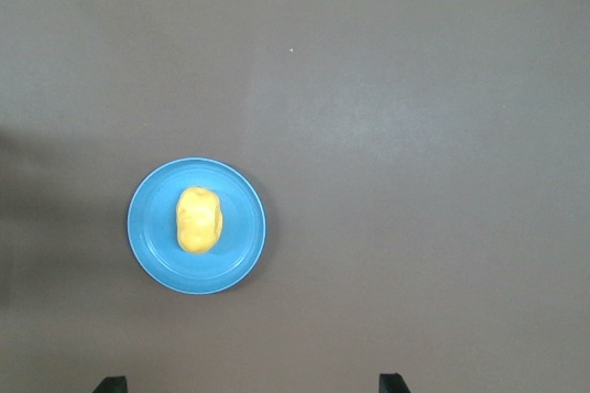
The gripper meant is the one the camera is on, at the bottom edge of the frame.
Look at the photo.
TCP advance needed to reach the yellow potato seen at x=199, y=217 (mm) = 422
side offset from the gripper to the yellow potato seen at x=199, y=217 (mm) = left by 97
